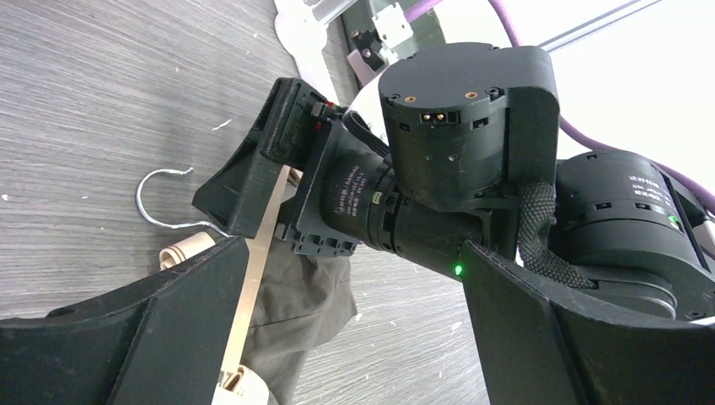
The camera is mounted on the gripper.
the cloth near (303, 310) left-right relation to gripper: Left.
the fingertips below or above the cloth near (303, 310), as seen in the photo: Above.
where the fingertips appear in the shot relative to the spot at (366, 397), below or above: Above.
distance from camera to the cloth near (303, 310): 33 cm.
